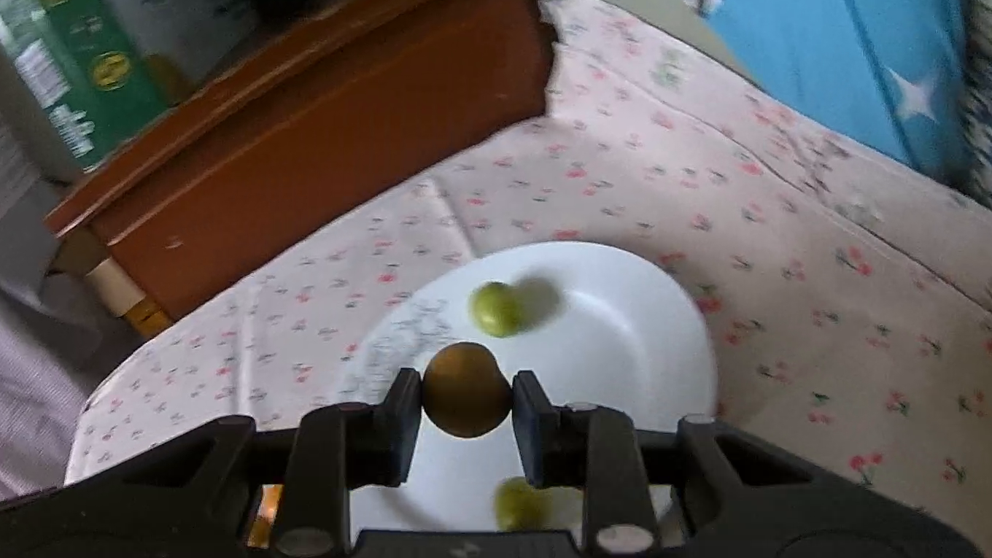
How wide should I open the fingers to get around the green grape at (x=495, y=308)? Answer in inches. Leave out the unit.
1.1
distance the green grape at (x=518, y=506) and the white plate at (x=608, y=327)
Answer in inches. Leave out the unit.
4.3
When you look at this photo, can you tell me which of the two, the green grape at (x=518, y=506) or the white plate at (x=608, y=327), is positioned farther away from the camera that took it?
white plate
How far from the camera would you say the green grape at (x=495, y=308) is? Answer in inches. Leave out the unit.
11.2
